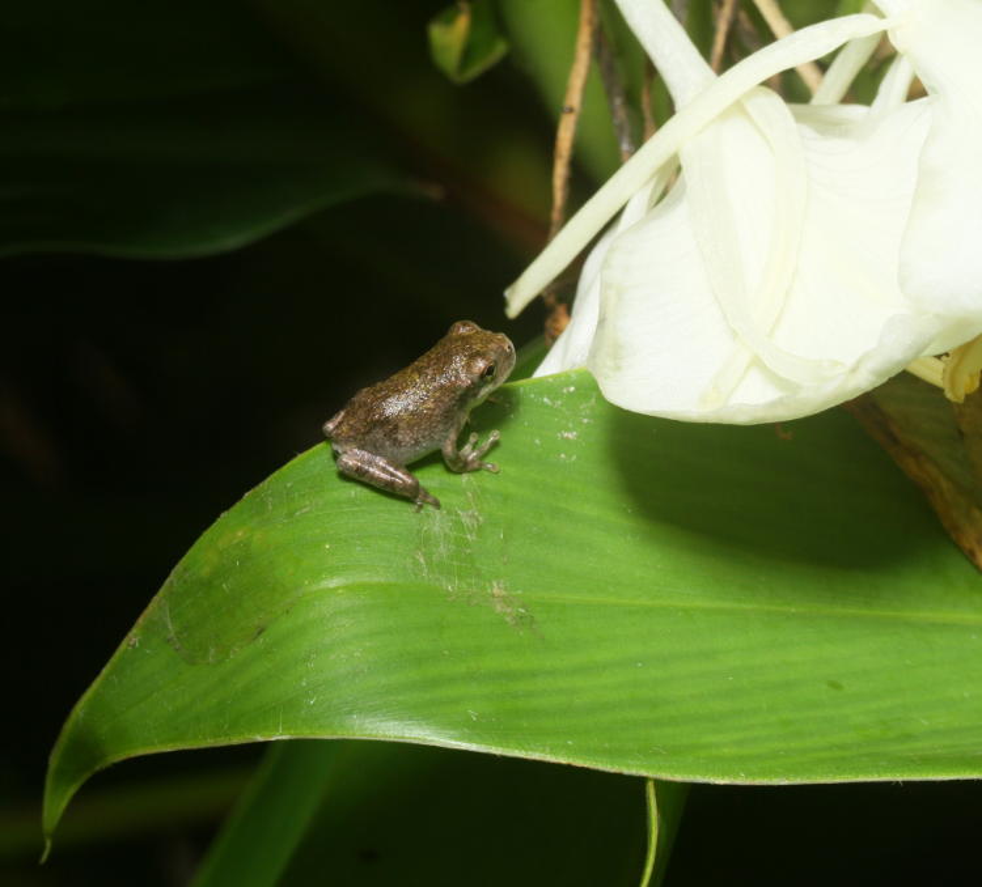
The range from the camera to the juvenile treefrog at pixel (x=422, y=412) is 14 cm.
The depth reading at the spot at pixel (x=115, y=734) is 11 cm.
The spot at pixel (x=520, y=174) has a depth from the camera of 17 cm.
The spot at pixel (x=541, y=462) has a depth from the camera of 12 cm.
